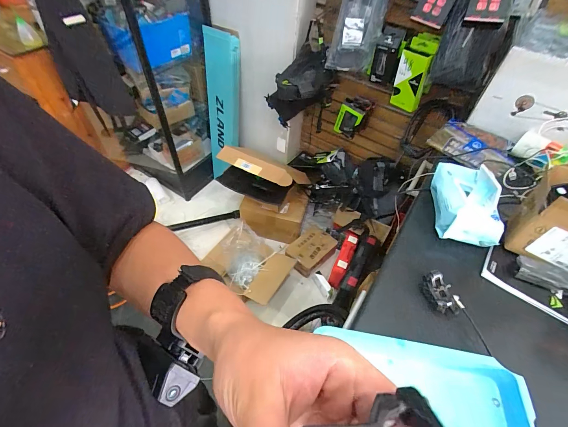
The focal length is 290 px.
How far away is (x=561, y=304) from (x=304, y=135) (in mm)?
1315

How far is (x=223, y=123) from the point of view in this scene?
1.593 m

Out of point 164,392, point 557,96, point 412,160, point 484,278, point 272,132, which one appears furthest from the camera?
point 272,132

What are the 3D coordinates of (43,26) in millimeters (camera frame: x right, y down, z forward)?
(-1001, -775, 1222)

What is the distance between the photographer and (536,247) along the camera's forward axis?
0.592m

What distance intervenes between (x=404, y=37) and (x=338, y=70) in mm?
254

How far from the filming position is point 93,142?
1727mm

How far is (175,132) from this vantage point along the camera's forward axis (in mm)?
1803

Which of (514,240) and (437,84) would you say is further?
(437,84)

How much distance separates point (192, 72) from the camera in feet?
4.947

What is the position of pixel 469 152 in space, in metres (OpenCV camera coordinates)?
(0.515, -0.168, 0.813)

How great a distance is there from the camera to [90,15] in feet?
3.659

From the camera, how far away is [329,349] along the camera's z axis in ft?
0.514

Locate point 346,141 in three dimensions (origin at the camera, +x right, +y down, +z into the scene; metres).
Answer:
(0.336, -0.389, 1.580)

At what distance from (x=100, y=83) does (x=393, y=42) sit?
1335 mm

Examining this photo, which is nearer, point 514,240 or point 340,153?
point 514,240

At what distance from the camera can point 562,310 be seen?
554 mm

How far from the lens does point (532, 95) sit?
2.613ft

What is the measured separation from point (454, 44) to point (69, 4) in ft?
4.553

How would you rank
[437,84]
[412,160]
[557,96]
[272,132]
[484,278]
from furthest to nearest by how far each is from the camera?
[272,132], [412,160], [437,84], [557,96], [484,278]

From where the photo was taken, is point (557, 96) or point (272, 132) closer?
point (557, 96)

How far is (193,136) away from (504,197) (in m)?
1.507

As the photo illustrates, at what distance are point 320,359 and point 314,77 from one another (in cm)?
121.2
